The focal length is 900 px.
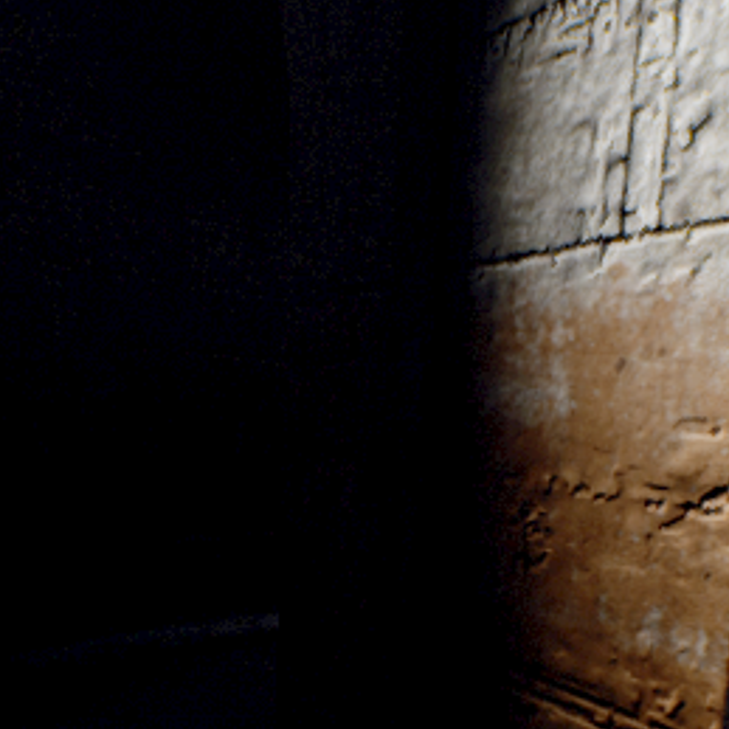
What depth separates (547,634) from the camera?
1.29 metres

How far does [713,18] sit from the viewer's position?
1161mm

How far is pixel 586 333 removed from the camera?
1.29 metres

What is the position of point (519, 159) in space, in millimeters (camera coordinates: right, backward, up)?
(240, -1448, 293)

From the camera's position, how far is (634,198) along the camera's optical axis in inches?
48.7

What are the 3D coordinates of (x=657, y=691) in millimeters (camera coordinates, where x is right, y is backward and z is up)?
(388, -1111, -432)

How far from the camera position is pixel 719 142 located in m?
1.13

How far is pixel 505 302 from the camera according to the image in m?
1.45

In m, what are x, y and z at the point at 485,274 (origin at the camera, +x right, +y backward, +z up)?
(0.20, -1.50, 0.13)

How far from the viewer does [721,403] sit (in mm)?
1082

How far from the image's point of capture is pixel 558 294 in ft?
4.41

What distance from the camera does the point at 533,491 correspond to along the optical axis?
53.2 inches
